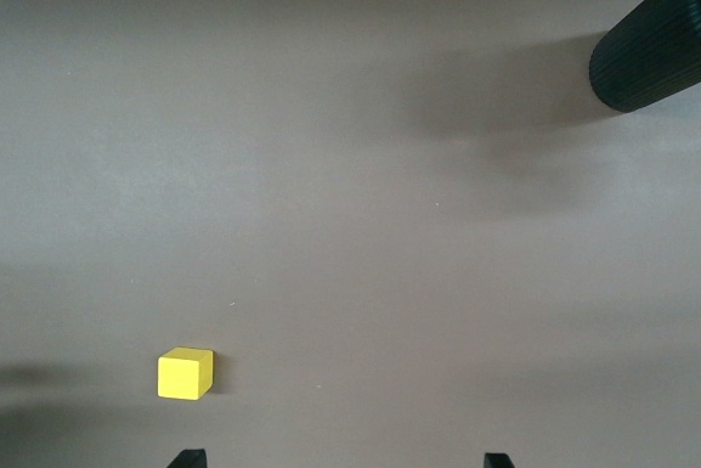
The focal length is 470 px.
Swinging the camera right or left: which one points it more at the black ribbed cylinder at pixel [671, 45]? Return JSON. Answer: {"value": "right"}
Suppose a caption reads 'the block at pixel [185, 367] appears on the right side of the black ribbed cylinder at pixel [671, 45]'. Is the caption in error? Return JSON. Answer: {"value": "yes"}
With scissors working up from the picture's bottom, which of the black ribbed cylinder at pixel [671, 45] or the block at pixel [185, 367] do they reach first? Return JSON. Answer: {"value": "the block"}
